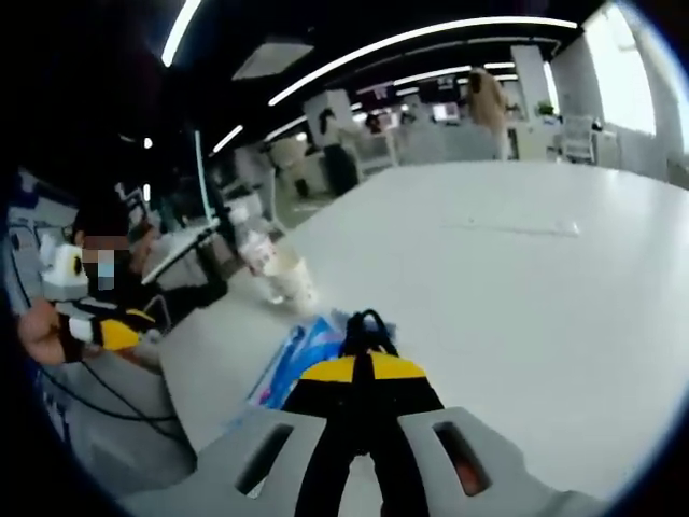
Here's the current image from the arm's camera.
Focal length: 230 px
Q: Estimate how far from the lens the surface at (524, 358) is. Answer in inches.
A: About 6.6 inches from the camera.
Q: Estimate how far from the lens the surface at (243, 168) is. Answer in inches.
A: About 167.8 inches from the camera.
Q: Estimate how far from the lens the surface at (294, 268) is. Answer in inches.
A: About 12.2 inches from the camera.
Q: Estimate how far from the lens the surface at (243, 331) is. Answer in inches.
A: About 13.6 inches from the camera.
Q: Estimate how far from the lens the surface at (495, 237) is. Answer in inches.
A: About 13.9 inches from the camera.
Q: Estimate how far from the lens the surface at (547, 269) is. Answer in inches.
A: About 9.7 inches from the camera.
Q: How far does the surface at (457, 112) lie from the point of view of this shot in inches?
A: Approximately 102.5 inches.
